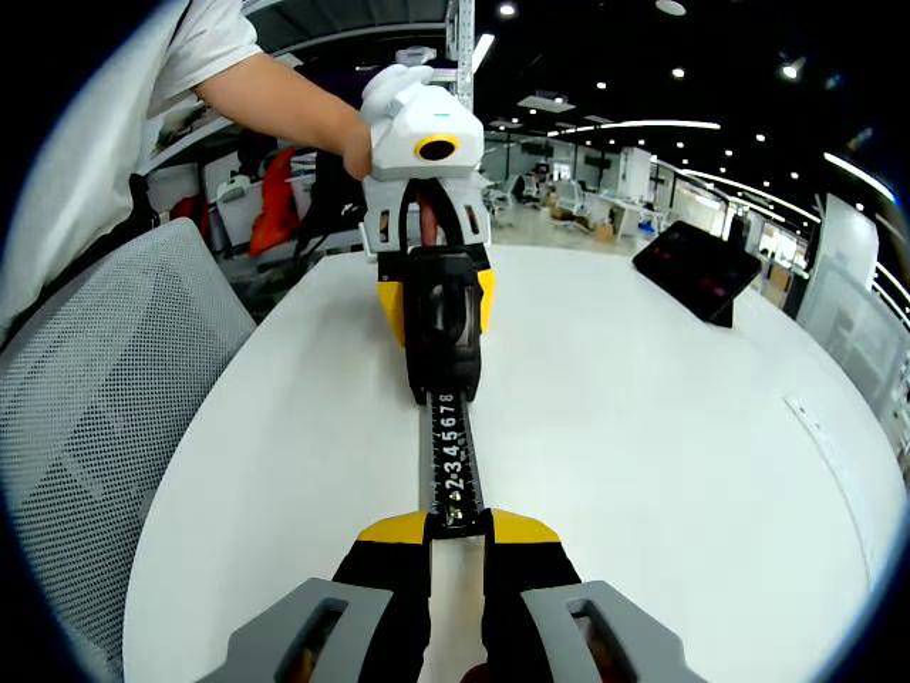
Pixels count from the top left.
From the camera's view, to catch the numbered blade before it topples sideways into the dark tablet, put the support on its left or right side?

right

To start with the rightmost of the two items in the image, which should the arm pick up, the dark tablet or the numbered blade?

the dark tablet

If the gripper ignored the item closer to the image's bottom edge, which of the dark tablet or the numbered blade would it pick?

the dark tablet

